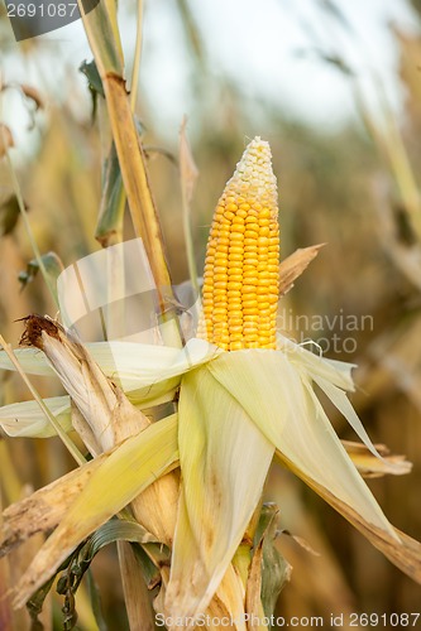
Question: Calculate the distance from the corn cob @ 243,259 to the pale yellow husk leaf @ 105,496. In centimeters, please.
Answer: 17.9 centimeters

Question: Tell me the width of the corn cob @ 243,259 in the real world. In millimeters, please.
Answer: 47 millimeters

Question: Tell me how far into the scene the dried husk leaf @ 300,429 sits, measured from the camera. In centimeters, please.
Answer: 70.2 centimeters

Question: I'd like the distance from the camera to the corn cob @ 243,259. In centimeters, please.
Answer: 73.4 centimeters

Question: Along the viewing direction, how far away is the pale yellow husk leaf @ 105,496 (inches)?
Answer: 26.3 inches

